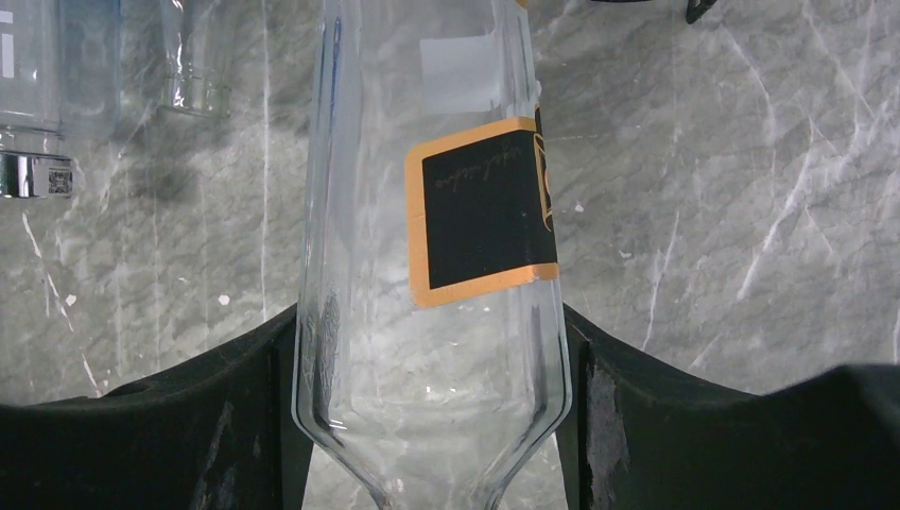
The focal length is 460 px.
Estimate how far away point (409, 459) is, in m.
0.102
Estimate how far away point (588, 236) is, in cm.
25.2
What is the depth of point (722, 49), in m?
0.229
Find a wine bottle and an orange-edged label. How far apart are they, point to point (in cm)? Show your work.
Wine bottle: pixel (425, 404), depth ~ 10.3 cm
Orange-edged label: pixel (482, 213), depth ~ 10.8 cm
Offset in the image plane ~ 4.5 cm
Depth offset = 10.8 - 10.3 = 0.5 cm
Straight-line distance = sqrt(offset in the image plane**2 + depth offset**2) = sqrt(4.5**2 + 0.5**2) = 4.5 cm
